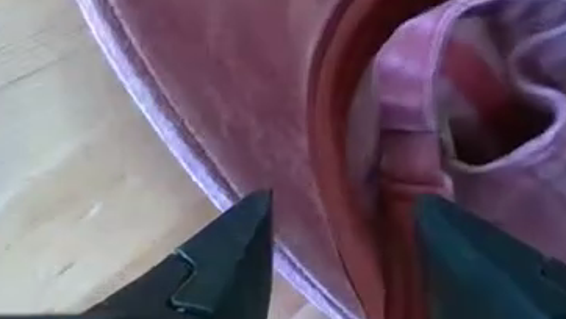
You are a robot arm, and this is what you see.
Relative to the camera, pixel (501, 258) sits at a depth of 74 millimeters.
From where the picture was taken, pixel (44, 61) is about 132 millimeters away.
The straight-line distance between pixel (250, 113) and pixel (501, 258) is 86 millimeters.
